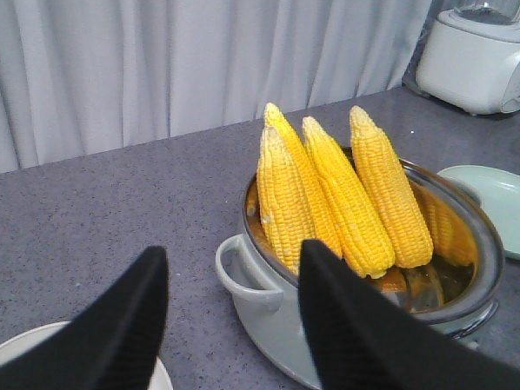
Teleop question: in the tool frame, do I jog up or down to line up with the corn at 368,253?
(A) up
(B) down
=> B
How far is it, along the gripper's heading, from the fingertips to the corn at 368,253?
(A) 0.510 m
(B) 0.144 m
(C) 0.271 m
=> C
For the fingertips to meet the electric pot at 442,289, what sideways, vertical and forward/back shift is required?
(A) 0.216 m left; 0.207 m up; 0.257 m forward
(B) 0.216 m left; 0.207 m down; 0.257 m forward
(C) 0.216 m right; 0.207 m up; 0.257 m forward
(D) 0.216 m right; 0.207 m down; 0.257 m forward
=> D
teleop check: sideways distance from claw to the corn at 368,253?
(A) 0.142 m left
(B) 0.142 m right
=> B
